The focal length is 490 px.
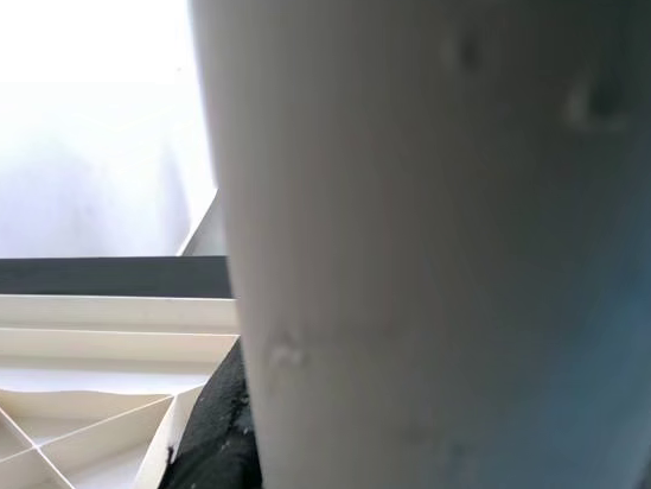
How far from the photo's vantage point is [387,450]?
0.209ft

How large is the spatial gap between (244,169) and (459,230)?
29mm

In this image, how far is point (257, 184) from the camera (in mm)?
62

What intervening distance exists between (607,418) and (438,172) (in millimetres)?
39

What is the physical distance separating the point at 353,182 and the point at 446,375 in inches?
1.00

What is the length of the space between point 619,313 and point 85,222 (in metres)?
0.96

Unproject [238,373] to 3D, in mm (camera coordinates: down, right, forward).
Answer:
(21, -14, 79)

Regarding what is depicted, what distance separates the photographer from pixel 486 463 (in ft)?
0.20

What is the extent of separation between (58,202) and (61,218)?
0.03 metres

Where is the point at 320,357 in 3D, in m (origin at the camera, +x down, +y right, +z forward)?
(0.015, -0.001, 0.063)

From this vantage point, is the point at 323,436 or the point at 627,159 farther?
the point at 323,436

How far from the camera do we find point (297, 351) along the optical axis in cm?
6.5

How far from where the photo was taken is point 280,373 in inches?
2.65

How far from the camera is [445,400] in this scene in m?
0.06

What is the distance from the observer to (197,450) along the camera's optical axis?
68mm

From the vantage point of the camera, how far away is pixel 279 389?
0.07 metres

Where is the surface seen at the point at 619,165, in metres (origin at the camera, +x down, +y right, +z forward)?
(-0.008, 0.030, 0.047)

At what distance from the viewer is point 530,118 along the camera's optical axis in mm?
46
